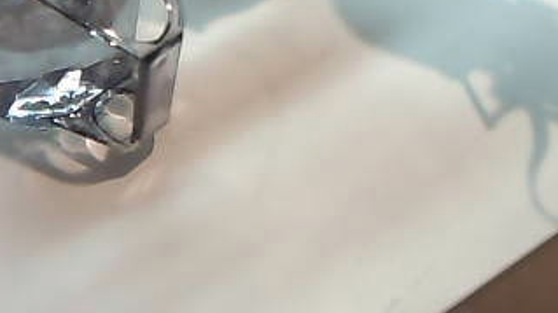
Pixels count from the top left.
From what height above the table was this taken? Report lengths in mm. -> It's 293 millimetres up.
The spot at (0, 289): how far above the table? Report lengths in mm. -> It's 0 millimetres up.
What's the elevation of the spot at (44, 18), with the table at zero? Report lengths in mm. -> Its height is 86 millimetres.
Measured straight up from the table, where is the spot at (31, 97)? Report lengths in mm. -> Its height is 29 millimetres.
